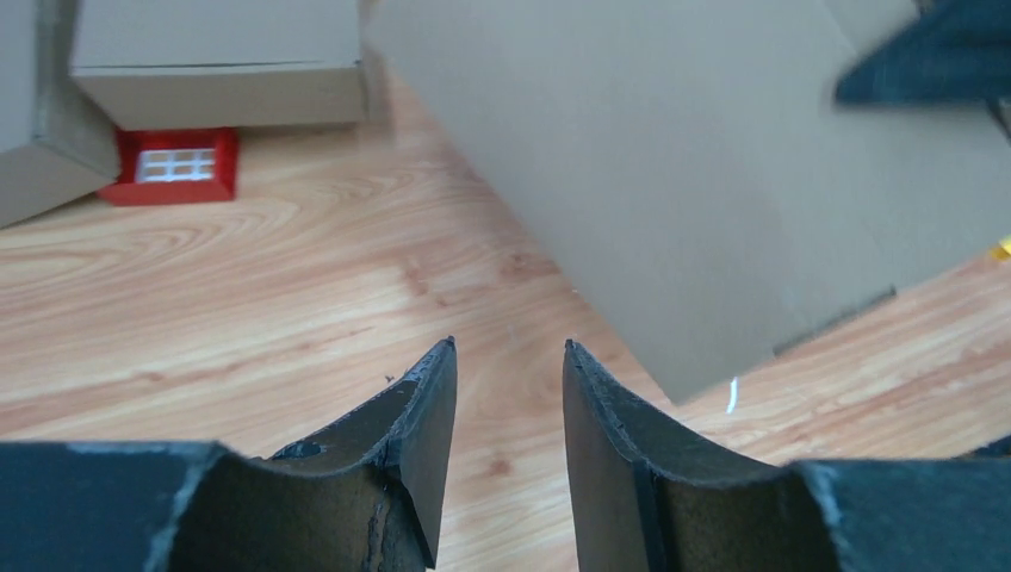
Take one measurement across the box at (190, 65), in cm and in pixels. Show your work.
True size ≈ 18.0 cm
Endpoints: (73, 65), (358, 65)
Apparent size = 358 - 73 = 285 px
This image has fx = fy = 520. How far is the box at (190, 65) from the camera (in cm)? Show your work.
Depth = focal length * true size / apparent size = 520 * 18.0 / 285 = 32.8 cm
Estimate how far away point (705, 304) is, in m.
0.257
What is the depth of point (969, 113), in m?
0.194
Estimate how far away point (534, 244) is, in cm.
46.7
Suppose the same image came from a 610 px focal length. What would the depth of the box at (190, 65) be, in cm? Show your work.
Depth = focal length * true size / apparent size = 610 * 18.0 / 285 = 38.5 cm
